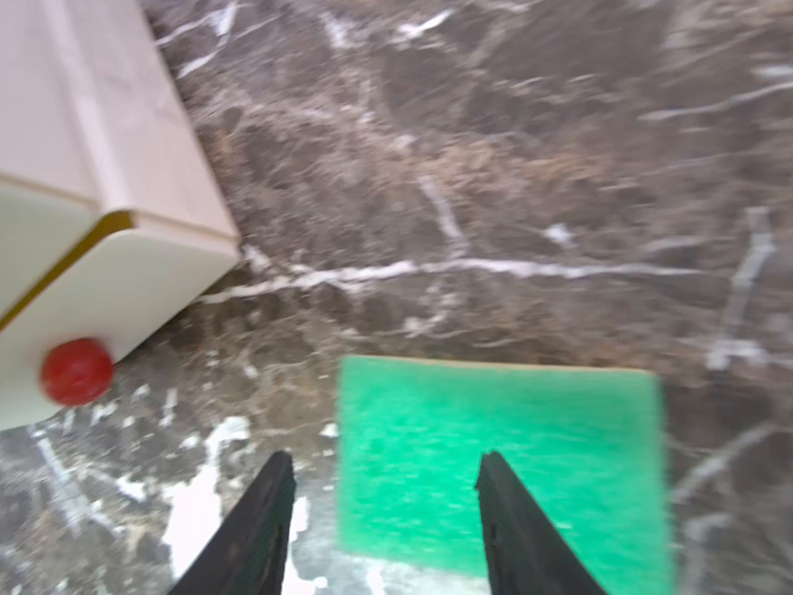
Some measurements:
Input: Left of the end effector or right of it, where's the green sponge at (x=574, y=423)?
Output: right
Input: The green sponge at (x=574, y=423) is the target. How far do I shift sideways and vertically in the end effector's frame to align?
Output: right: 7 cm and down: 3 cm
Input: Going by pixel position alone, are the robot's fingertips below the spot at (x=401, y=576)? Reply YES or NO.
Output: NO
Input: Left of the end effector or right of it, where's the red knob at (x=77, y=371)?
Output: left
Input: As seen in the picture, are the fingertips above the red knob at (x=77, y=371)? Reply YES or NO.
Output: NO
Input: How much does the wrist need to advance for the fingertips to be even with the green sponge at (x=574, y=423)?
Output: about 4 cm
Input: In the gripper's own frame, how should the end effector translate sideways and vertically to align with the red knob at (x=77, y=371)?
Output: left: 15 cm and down: 4 cm
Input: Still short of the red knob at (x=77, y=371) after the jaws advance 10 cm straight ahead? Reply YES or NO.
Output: NO
